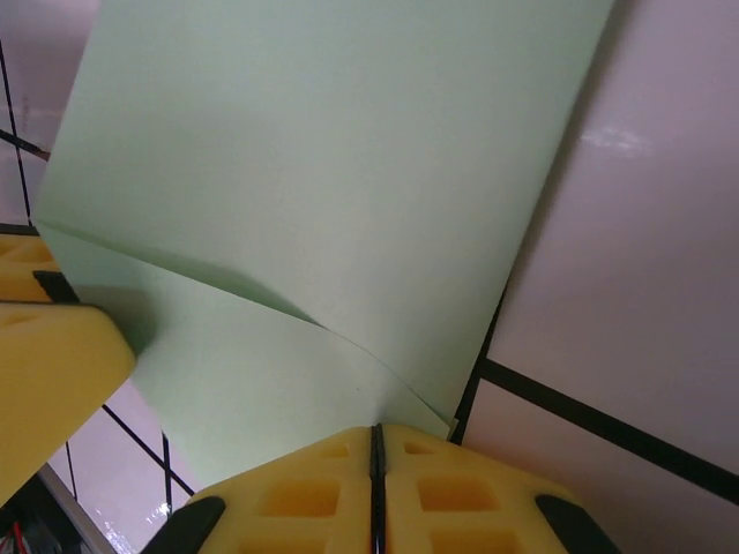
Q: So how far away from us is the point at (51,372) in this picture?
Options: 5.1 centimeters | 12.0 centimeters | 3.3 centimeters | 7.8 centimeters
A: 7.8 centimeters
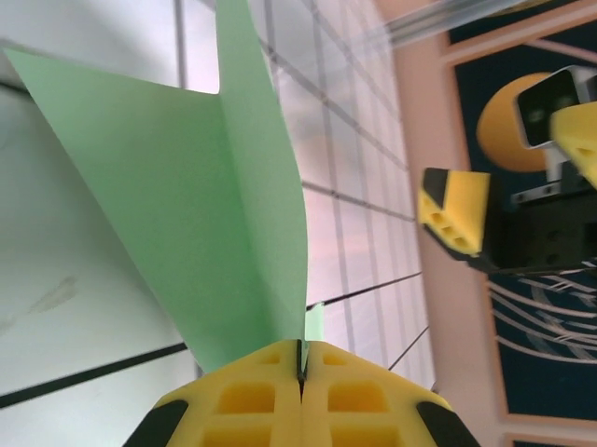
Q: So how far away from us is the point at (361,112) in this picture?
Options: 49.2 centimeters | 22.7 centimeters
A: 49.2 centimeters
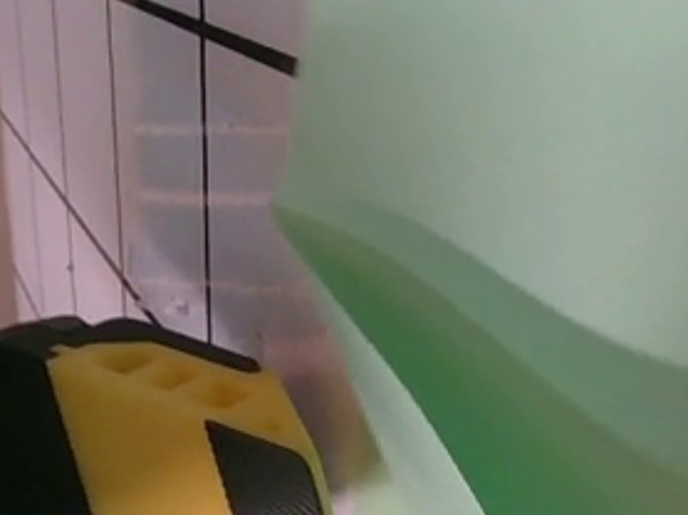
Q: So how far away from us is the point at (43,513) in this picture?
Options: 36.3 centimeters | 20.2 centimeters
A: 20.2 centimeters
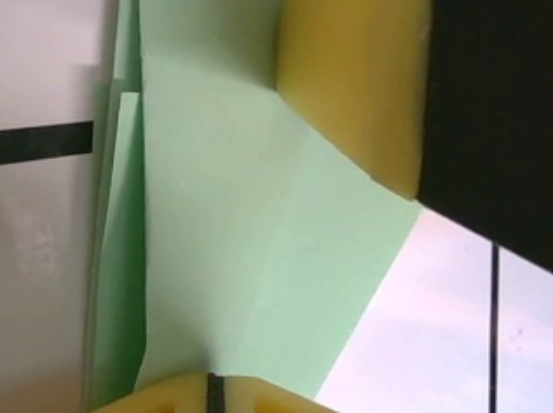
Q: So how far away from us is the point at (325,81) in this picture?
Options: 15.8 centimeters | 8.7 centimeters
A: 8.7 centimeters
